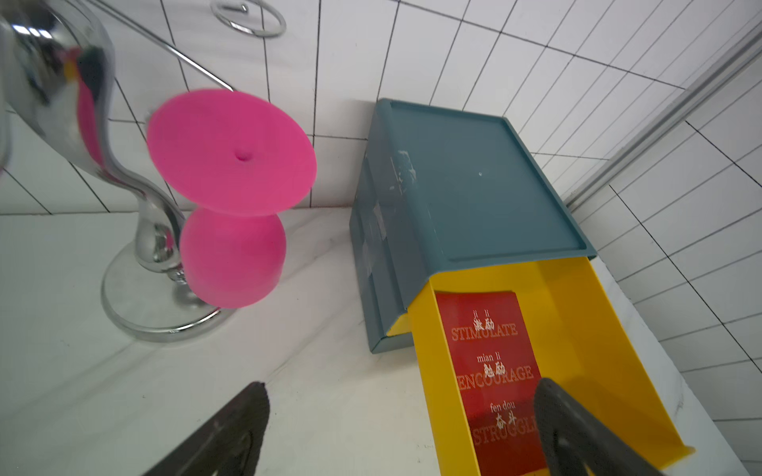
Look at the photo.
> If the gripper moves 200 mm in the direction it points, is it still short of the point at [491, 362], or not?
no
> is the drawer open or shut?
pulled open
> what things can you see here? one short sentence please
there's a shiny metal stand with pink cups, a small blue-grey and yellow drawer box, a dark red item with writing on it, a white tiled wall and two dark gripper fingers.
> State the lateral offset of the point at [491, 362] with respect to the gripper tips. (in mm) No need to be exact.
right: 89 mm
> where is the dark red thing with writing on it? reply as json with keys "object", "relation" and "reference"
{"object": "dark red thing with writing", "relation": "in", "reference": "yellow drawer"}
